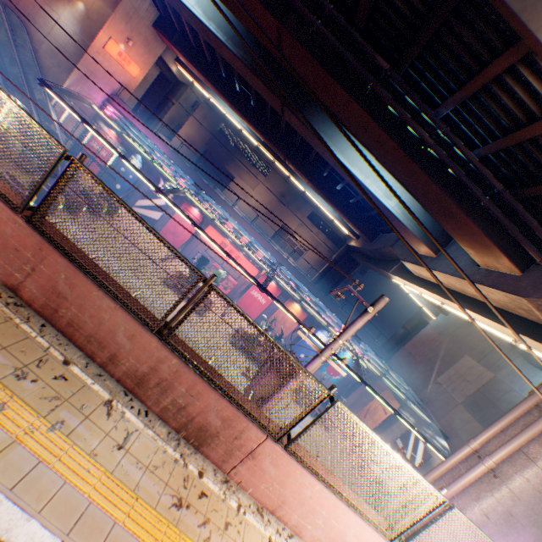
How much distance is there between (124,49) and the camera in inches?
914

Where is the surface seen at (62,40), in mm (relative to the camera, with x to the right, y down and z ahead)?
(-16152, -17856, 20969)

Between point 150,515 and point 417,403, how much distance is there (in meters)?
23.7

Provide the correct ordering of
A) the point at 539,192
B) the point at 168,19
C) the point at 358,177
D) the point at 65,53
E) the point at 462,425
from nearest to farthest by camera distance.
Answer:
the point at 539,192
the point at 358,177
the point at 462,425
the point at 65,53
the point at 168,19

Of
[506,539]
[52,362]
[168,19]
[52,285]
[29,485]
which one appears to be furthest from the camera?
[168,19]

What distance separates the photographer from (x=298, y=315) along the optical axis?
27703 mm

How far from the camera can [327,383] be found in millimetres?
28734

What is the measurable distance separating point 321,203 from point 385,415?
70.0 feet

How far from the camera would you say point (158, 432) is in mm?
4109

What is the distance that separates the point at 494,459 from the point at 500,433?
2.92ft

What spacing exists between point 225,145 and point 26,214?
46016 millimetres

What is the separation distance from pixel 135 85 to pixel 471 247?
31.9 m

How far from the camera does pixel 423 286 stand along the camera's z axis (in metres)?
16.1

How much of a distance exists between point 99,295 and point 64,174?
1.74m

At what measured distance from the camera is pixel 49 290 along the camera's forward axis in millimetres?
4039

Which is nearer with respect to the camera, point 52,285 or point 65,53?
point 52,285

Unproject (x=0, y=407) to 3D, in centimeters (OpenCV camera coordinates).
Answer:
(-296, 150, 296)

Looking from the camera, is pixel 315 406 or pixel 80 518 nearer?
pixel 80 518

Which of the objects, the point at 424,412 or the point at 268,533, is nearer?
the point at 268,533

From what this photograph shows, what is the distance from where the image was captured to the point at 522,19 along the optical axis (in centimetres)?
510

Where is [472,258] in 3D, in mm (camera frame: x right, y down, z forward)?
(8303, -505, 11141)

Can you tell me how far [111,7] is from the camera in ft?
66.9

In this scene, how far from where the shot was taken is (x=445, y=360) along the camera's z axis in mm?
22406
